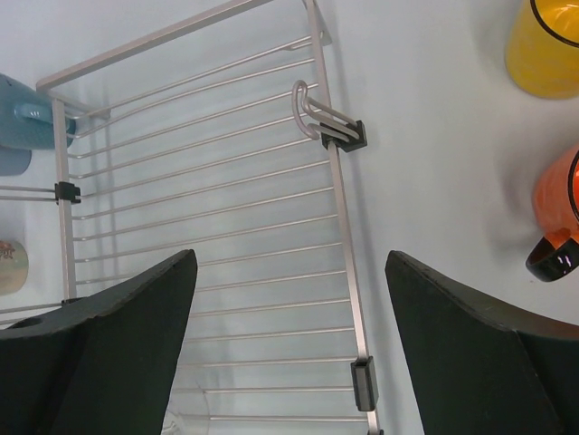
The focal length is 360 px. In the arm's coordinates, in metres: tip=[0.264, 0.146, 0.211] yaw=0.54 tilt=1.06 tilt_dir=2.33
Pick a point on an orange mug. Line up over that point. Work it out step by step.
Orange mug: pixel (554, 258)
Going straight down, the gripper lands at: (355, 262)
Gap right in the picture ≈ 0.129 m
Gap up in the picture ≈ 0.001 m
Picture right, in the arm's axes = (cos(yaw), sin(yaw)) = (cos(0.54), sin(0.54)) = (0.858, 0.514)
Picture up, in the arm's axes = (-sin(yaw), cos(yaw)) = (-0.514, 0.858)
Move = gap right · picture right + gap up · picture up = 0.129 · (0.858, 0.514) + 0.001 · (-0.514, 0.858) = (0.110, 0.067) m
Target = tip + move = (0.264, 0.146) + (0.110, 0.067) = (0.374, 0.213) m
Distance to move = √(0.110² + 0.067²) = 0.129 m
Already lined up (within 0.02 m)? 0.129 ≥ 0.02, so no
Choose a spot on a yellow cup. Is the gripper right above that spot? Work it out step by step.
Yellow cup: pixel (541, 58)
Going straight down, the gripper lands at: (355, 262)
Gap right in the picture ≈ 0.135 m
Gap up in the picture ≈ 0.139 m
Picture right, in the arm's axes = (cos(yaw), sin(yaw)) = (cos(0.54), sin(0.54)) = (0.858, 0.514)
Picture up, in the arm's axes = (-sin(yaw), cos(yaw)) = (-0.514, 0.858)
Move = gap right · picture right + gap up · picture up = 0.135 · (0.858, 0.514) + 0.139 · (-0.514, 0.858) = (0.044, 0.189) m
Target = tip + move = (0.264, 0.146) + (0.044, 0.189) = (0.308, 0.335) m
Distance to move = √(0.044² + 0.189²) = 0.194 m
Lined up (within 0.02 m)? 0.194 ≥ 0.02, so no
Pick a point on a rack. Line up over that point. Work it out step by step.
Rack: pixel (197, 162)
Going straight down, the gripper lands at: (355, 262)
Gap right in the picture ≈ -0.185 m
Gap up in the picture ≈ 0.115 m
Picture right, in the arm's axes = (cos(yaw), sin(yaw)) = (cos(0.54), sin(0.54)) = (0.858, 0.514)
Picture up, in the arm's axes = (-sin(yaw), cos(yaw)) = (-0.514, 0.858)
Move = gap right · picture right + gap up · picture up = -0.185 · (0.858, 0.514) + 0.115 · (-0.514, 0.858) = (-0.218, 0.004) m
Target = tip + move = (0.264, 0.146) + (-0.218, 0.004) = (0.046, 0.150) m
Distance to move = √((-0.218)² + 0.004²) = 0.218 m
Already lined up (within 0.02 m)? 0.218 ≥ 0.02, so no
